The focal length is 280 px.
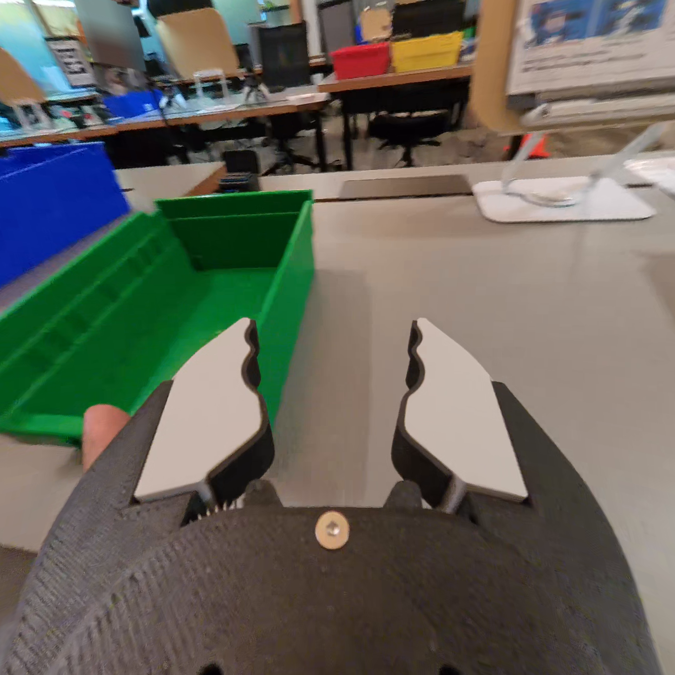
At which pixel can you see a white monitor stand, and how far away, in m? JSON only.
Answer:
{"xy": [562, 200], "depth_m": 0.450}

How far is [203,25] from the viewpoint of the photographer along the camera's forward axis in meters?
1.364

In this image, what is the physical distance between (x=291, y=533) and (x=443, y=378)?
0.062 metres

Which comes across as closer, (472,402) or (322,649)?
(322,649)

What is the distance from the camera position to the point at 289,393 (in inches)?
10.47

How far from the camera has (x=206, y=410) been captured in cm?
7.8

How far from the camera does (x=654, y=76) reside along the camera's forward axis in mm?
304

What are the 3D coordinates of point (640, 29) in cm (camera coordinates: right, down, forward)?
(31.5, -32.1, 29.5)

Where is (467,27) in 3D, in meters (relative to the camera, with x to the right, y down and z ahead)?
(0.835, -1.997, 1.824)

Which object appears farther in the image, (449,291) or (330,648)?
(449,291)

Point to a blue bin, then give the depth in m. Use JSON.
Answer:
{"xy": [51, 204], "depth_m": 0.407}

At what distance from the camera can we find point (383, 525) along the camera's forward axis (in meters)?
0.051

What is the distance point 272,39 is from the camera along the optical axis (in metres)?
2.337

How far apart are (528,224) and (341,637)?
53.2 centimetres

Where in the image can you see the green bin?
(288, 292)

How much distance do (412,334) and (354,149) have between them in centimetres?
391.7

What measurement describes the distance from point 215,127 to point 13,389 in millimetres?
1969

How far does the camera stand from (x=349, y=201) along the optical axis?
0.557 meters

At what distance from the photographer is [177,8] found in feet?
4.353
